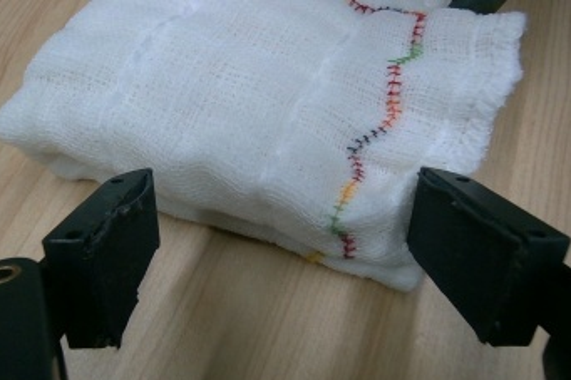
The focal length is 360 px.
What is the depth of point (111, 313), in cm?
7.2
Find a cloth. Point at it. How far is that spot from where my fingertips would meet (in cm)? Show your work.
Where the fingertips would meet: at (275, 185), depth ≈ 10.8 cm
Cloth: at (285, 104), depth ≈ 10.5 cm
Forward = object depth - fingertip depth = 10.5 - 10.8 = -0.3 cm
Right of the fingertips ≈ 0.3 cm
Down from the fingertips ≈ -2.3 cm
Straight-line distance = √(forward² + right² + down²) = √((-0.3)² + 0.3² + (-2.3)²) = 2.3 cm
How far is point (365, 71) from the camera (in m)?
0.110
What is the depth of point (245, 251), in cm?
11.5
